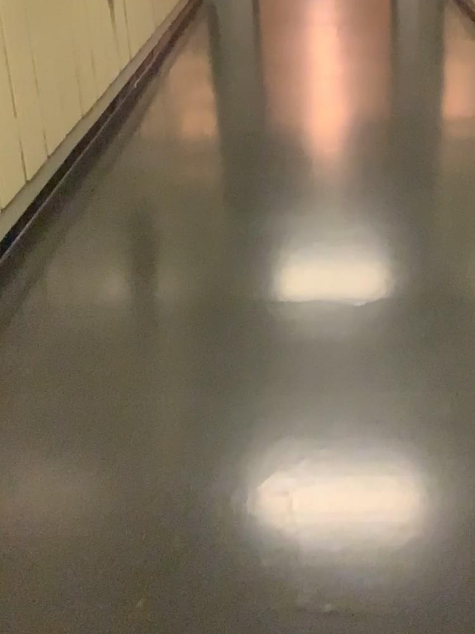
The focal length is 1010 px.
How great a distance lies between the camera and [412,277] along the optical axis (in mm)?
3322

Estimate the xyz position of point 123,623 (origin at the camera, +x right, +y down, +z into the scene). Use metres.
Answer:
(-0.22, 0.59, 1.99)

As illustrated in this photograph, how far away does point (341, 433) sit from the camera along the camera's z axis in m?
2.53

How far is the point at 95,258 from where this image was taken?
12.0 ft

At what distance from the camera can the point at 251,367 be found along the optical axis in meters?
2.86

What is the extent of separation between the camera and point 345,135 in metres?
4.84

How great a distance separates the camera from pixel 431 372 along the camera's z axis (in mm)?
2765

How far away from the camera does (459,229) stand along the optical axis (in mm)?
3673

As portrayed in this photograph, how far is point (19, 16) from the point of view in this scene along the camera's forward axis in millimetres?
3901

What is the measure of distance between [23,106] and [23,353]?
4.37 ft

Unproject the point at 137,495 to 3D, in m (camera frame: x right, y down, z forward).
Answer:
(-0.23, 0.41, 2.37)

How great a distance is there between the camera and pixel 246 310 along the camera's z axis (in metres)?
3.19

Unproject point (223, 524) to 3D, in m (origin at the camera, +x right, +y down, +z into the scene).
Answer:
(-0.03, 0.45, 2.25)
